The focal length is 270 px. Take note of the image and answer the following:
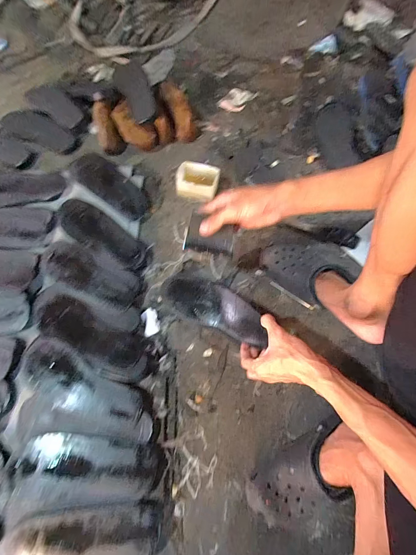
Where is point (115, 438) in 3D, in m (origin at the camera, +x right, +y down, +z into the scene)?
(-0.156, 0.271, 0.448)

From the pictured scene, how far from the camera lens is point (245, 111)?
80.5cm

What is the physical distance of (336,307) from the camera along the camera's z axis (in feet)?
1.62

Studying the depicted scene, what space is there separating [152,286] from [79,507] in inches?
15.53

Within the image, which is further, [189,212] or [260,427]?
[189,212]

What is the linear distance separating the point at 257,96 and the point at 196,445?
0.94 m

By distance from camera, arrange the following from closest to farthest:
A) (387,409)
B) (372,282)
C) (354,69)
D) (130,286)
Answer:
(387,409)
(372,282)
(130,286)
(354,69)

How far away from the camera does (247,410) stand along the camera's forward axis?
0.51 m

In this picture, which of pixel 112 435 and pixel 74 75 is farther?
pixel 74 75

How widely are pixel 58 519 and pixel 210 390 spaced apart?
0.30 meters

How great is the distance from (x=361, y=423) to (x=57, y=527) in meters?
0.47

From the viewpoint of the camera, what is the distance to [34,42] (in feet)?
3.15

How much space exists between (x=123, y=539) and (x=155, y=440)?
13.9 cm

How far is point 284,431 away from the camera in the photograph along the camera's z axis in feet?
1.68

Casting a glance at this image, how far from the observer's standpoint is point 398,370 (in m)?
0.37

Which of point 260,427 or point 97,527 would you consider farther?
point 260,427

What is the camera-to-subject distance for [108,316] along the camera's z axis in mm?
549

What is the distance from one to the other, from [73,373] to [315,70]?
0.97 m

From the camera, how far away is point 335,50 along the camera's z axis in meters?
0.82

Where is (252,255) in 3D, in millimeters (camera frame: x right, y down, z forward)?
(103, -49, 626)

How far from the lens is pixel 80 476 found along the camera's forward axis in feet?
1.39

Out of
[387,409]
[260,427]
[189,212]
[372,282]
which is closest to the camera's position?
[387,409]

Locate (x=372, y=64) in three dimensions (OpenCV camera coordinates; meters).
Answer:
(0.463, -0.600, 0.769)
